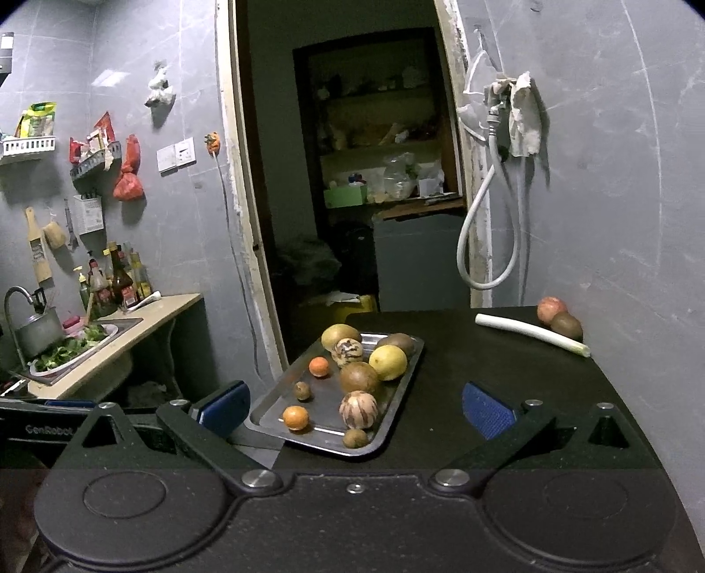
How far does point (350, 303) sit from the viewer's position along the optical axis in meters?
1.970

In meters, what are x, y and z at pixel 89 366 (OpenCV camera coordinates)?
(-0.723, 0.171, 0.660)

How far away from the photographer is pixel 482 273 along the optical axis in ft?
3.183

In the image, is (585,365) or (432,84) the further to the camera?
(432,84)

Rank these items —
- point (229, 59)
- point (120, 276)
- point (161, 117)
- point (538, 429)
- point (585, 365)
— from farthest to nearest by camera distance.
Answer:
point (120, 276) → point (161, 117) → point (229, 59) → point (585, 365) → point (538, 429)

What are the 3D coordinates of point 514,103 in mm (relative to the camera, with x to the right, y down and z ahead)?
(329, -417, 540)

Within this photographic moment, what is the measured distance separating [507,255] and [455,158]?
1293 mm

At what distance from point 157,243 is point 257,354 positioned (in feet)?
1.931

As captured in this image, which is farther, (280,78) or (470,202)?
(280,78)

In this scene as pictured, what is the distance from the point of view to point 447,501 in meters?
0.048

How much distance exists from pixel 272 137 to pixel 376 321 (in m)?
1.792

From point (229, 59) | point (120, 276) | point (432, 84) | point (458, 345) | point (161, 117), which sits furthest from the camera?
point (432, 84)

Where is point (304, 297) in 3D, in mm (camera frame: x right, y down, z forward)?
(-322, -33, 2019)

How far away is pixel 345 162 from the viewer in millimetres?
2144

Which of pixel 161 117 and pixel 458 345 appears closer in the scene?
pixel 458 345

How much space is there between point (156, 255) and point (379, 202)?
1.483 meters

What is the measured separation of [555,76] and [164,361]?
1502mm

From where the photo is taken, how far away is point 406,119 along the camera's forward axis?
1.973m

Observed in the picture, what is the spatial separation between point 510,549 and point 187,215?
1242 mm

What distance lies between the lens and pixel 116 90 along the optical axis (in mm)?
877

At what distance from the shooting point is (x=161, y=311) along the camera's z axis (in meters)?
0.999

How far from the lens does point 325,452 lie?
1.264 ft

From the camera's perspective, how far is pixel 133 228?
1098 millimetres
